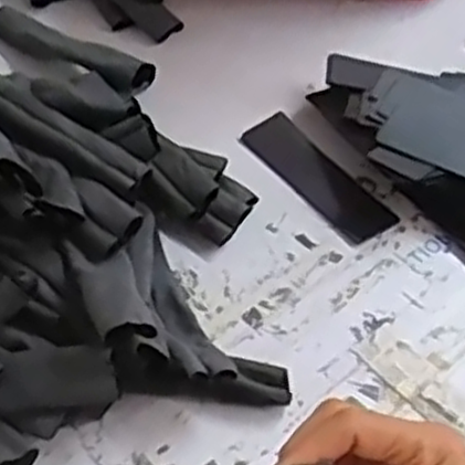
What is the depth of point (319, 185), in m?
0.69
